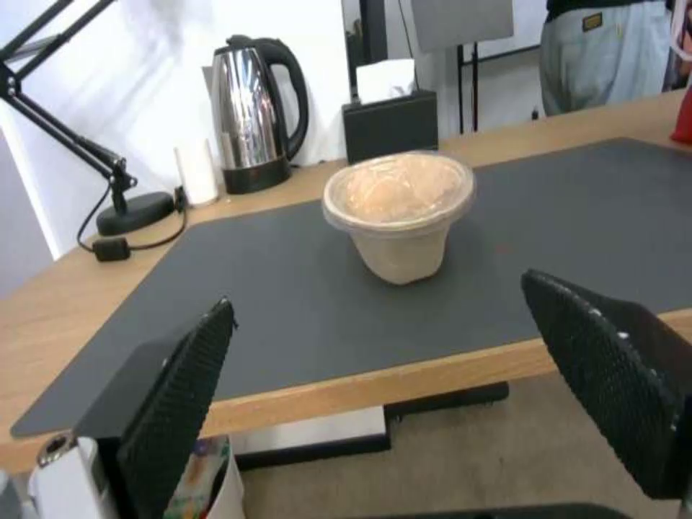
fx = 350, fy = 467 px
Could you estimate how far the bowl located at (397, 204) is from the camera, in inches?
roughly 16.3 inches
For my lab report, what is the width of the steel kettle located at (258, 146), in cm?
roughly 19.5 centimetres
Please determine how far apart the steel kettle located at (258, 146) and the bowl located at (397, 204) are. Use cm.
roughly 40.6 centimetres
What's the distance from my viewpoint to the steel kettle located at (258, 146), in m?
roughly 0.716 metres
